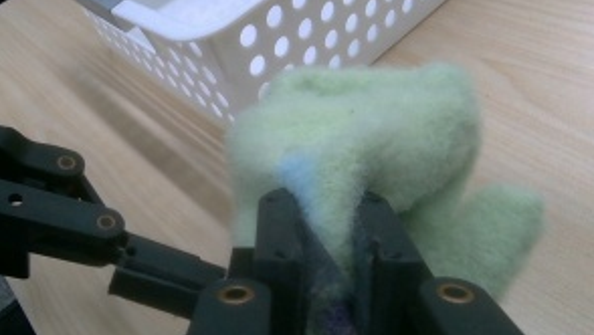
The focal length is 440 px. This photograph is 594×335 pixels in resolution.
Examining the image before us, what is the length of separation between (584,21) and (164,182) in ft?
0.806

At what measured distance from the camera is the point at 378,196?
0.097 metres

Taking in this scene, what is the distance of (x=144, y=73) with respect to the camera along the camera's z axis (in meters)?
0.298

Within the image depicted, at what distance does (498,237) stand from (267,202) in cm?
11.0

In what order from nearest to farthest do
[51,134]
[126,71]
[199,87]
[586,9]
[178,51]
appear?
[178,51] < [199,87] < [586,9] < [51,134] < [126,71]

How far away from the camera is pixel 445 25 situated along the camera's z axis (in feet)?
0.891

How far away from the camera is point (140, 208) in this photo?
0.231 m

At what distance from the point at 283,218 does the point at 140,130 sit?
8.30 inches

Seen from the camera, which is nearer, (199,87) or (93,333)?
(93,333)

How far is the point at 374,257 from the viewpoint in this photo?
76 mm

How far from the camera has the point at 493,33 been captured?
0.258m

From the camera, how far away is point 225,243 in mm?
206

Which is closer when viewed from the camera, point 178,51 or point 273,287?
point 273,287

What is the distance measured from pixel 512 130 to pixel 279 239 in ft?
0.570

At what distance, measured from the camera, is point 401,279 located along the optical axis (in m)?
0.073

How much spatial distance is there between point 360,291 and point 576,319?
0.120 meters

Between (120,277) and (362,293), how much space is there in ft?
0.256

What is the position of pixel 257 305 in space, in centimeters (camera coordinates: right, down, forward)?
(-0.6, 2.0, 6.3)

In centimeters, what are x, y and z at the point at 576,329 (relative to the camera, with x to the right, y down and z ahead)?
(9.8, 5.7, 15.4)

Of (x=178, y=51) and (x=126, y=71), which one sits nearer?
(x=178, y=51)

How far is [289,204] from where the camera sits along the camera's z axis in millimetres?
92

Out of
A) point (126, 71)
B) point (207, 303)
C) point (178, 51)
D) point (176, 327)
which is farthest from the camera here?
point (126, 71)

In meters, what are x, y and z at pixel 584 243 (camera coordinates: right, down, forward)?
(0.112, 0.030, 0.173)
